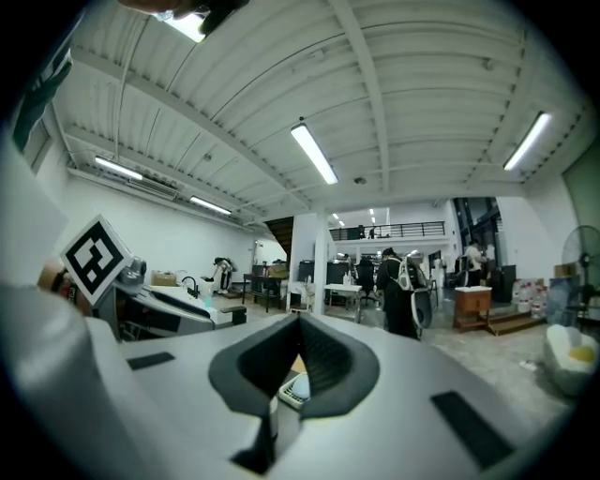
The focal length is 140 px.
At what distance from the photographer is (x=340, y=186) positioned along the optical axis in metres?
2.858

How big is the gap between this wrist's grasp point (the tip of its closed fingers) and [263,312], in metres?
3.519

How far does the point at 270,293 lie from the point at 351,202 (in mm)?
3166

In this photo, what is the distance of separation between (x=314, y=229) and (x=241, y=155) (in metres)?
3.427

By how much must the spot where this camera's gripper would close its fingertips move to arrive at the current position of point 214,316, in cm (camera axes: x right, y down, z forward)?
(-93.8, 75.7, 117.6)

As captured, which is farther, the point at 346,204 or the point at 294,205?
the point at 294,205

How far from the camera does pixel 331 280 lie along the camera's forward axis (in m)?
3.216

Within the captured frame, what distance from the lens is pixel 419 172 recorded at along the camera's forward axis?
6.619 feet

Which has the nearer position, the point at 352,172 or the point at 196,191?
the point at 352,172

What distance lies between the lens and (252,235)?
5.569m

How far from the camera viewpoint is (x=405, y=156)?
1.742m

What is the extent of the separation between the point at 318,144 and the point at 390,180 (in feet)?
5.889

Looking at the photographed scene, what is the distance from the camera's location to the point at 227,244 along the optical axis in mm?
4931

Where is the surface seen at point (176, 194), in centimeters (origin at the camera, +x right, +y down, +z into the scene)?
(-360.6, -135.8, 318.9)

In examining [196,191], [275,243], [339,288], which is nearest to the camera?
[339,288]

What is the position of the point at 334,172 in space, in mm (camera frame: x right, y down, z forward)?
(498, -1051, 2014)

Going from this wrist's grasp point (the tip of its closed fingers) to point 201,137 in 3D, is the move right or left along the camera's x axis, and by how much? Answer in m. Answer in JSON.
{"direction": "left", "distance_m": 1.506}

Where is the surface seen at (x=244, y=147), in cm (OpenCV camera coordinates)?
(-88.0, -143.9, 184.9)

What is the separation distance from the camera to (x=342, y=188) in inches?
116.31

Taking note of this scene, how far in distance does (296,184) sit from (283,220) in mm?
1728

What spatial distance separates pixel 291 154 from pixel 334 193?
148.6cm

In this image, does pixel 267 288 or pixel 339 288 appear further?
pixel 267 288

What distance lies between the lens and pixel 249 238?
552.0 cm

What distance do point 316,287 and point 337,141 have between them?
9.244ft

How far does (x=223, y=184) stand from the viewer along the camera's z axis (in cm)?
290.6

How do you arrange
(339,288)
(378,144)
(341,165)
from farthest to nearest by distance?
(339,288)
(341,165)
(378,144)

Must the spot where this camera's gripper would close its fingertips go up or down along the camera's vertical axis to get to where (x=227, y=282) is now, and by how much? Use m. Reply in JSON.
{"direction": "down", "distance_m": 1.359}
